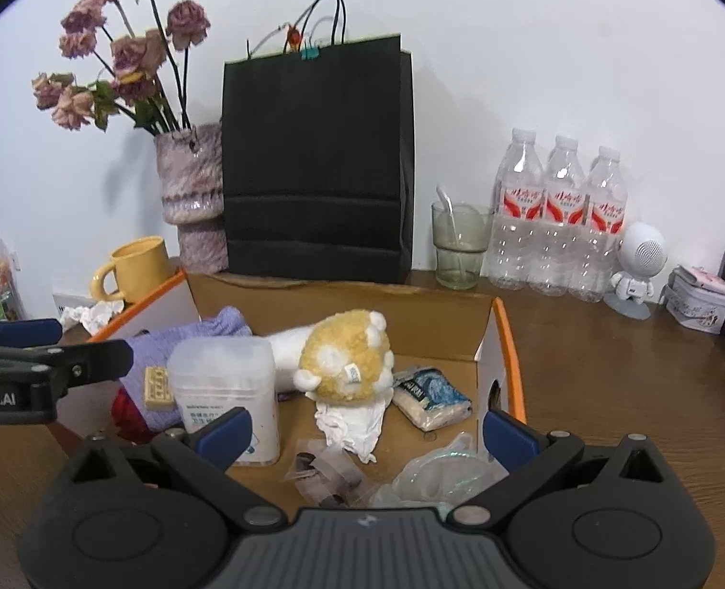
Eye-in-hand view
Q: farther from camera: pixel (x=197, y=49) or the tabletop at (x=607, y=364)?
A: Pixel (x=197, y=49).
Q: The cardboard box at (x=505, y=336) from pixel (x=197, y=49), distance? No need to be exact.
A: 67cm.
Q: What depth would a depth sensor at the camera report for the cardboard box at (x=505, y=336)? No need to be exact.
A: 24cm.
